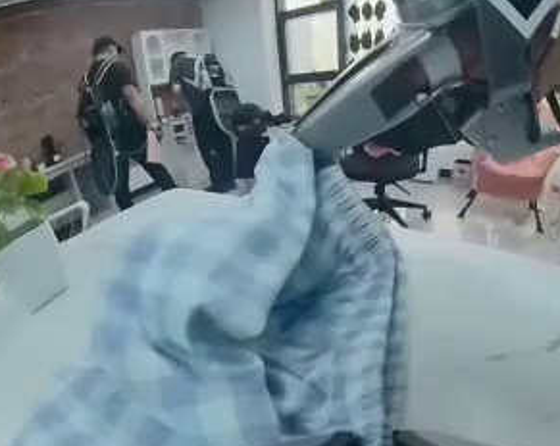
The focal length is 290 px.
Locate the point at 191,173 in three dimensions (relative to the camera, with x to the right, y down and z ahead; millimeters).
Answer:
(-1087, -611, 3739)

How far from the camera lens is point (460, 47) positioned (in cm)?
12.4

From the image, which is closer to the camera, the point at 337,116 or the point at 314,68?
the point at 337,116

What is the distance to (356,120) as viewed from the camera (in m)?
0.160

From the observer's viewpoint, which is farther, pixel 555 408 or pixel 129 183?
pixel 129 183

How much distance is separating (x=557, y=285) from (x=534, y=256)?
1.740 meters

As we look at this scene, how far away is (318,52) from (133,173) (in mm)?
2732

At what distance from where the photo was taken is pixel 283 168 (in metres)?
0.174

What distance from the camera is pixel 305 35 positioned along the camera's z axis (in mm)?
3609

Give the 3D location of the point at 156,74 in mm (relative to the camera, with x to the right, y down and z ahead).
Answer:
(-1535, -1816, 3538)

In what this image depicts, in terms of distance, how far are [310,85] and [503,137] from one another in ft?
13.412

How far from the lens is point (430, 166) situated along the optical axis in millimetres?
2727

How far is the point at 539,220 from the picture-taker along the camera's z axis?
1555mm

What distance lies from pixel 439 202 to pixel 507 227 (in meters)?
0.622

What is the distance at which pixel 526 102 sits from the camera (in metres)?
0.136

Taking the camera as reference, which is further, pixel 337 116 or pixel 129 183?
pixel 129 183

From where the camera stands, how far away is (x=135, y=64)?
3498 millimetres

